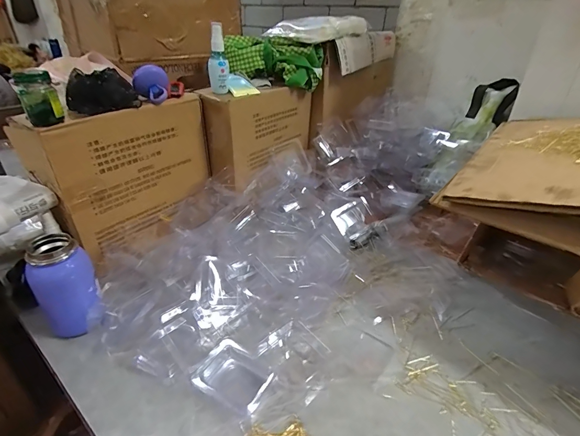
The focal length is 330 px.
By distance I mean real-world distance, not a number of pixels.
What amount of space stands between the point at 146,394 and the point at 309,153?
57.8 cm

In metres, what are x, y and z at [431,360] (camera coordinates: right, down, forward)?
(0.199, 0.202, 0.467)

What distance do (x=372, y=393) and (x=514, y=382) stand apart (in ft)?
0.636

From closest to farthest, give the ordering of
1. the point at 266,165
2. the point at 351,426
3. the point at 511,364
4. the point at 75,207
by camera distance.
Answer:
1. the point at 351,426
2. the point at 511,364
3. the point at 75,207
4. the point at 266,165

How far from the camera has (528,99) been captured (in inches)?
29.08

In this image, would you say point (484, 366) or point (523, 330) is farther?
point (523, 330)

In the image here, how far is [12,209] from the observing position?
47.1 cm

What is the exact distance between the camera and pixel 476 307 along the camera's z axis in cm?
55.9

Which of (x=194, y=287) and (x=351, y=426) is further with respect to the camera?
(x=194, y=287)

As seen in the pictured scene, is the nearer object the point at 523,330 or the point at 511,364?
the point at 511,364

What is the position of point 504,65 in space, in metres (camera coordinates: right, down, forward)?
(0.529, -0.377, 0.815)

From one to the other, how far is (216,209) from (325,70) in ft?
1.393

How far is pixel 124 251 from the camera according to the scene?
0.595 metres

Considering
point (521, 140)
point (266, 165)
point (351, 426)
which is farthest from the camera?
point (266, 165)

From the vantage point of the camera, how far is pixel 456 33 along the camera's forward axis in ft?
2.894

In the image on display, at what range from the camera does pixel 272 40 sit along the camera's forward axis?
0.739 metres

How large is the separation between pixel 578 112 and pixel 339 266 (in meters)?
0.627

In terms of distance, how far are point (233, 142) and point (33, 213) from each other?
35.0 cm

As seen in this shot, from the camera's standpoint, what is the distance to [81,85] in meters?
0.512

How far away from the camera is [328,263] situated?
601 mm

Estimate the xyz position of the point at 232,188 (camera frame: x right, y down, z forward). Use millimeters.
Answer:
(-121, -61, 698)

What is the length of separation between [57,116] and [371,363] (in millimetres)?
558

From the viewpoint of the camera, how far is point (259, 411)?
15.68 inches
